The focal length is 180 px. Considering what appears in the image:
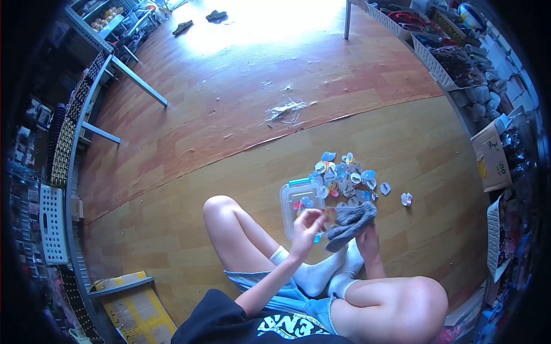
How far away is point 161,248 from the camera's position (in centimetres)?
65.0

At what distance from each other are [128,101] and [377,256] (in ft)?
5.78

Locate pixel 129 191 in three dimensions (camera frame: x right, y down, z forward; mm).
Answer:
(-866, 100, 750)

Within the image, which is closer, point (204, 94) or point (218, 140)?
point (218, 140)

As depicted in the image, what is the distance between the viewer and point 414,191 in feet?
1.71

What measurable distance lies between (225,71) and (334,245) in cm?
93.5

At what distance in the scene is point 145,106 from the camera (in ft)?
2.92

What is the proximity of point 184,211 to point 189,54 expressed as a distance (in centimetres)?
104.8

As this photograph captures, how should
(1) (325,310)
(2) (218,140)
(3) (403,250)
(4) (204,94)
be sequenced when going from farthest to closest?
(4) (204,94) → (2) (218,140) → (3) (403,250) → (1) (325,310)

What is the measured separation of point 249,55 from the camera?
2.617ft

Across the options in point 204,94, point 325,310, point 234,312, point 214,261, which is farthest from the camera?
point 204,94

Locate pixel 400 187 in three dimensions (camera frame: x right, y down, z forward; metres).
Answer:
(0.454, 0.047, 0.536)

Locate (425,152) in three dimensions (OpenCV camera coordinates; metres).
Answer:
(0.609, -0.091, 0.534)

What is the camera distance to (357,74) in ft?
2.18

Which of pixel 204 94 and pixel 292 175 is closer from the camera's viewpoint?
pixel 292 175

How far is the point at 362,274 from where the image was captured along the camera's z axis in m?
0.47

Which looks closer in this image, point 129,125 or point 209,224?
point 209,224

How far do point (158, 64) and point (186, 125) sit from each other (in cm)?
85.1

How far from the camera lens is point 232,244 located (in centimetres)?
47.4

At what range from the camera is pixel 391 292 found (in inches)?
7.02

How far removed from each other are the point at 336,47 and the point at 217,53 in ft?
2.27

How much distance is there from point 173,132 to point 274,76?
0.58 meters

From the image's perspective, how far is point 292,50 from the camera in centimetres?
76.2
